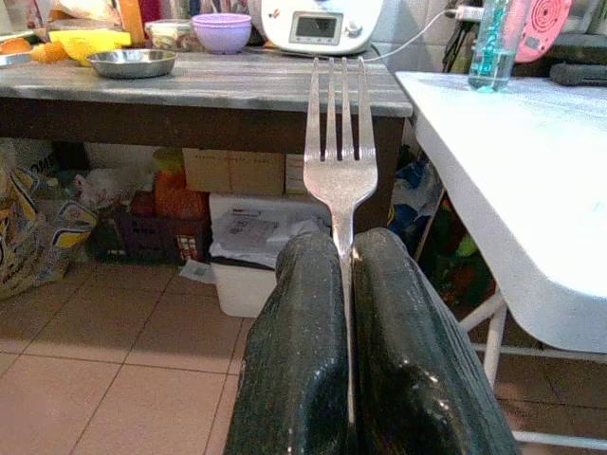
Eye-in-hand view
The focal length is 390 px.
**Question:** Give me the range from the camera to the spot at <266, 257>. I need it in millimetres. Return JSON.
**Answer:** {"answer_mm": 967}

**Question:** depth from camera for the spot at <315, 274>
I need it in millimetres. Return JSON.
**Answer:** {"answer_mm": 73}

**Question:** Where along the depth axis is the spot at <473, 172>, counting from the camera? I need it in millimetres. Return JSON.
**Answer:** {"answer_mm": 341}

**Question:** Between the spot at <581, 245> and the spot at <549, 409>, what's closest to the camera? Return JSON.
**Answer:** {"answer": "spot at <581, 245>"}

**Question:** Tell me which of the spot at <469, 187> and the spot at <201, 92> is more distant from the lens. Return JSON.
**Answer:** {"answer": "spot at <201, 92>"}

